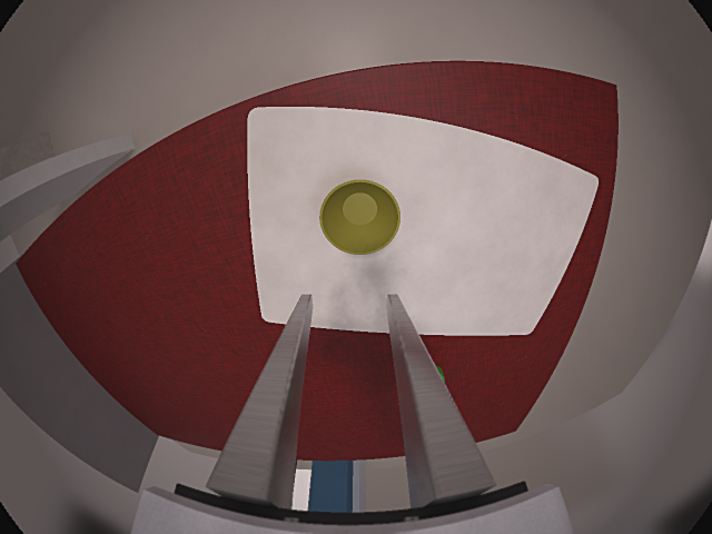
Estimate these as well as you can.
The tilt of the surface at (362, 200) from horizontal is 0°.
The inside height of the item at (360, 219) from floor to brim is 3.2 centimeters.
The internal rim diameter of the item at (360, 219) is 8.0 centimeters.
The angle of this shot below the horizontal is 59°.
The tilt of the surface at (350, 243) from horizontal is 60°.
